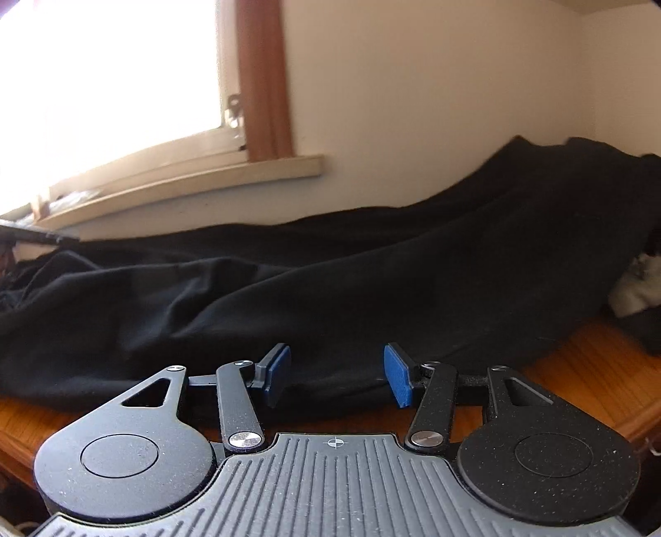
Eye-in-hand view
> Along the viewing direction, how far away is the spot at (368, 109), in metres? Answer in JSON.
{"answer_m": 0.457}
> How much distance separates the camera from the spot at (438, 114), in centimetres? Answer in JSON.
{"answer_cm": 47.0}
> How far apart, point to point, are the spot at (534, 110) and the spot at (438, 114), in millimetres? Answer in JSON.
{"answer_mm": 228}
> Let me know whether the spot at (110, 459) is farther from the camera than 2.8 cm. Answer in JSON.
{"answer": true}
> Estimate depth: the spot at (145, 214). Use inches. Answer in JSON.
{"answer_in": 18.7}
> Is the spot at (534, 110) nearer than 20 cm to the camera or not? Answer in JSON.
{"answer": false}
